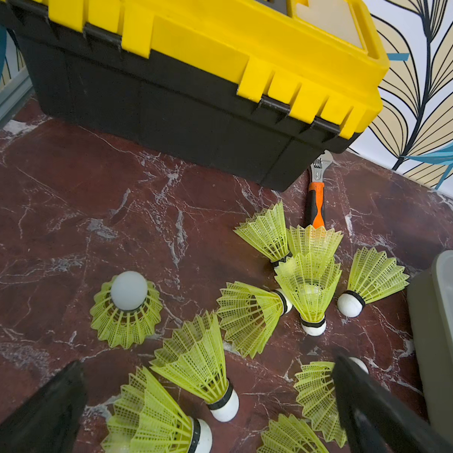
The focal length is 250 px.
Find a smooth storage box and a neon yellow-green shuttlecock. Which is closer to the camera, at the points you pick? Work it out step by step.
Smooth storage box: pixel (221, 82), depth ~ 22.6 cm
Neon yellow-green shuttlecock: pixel (261, 230), depth ~ 27.6 cm
Depths: 22.6 < 27.6
Answer: smooth storage box
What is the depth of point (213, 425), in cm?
22.2
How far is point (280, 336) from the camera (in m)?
0.277
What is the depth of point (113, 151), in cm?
31.5
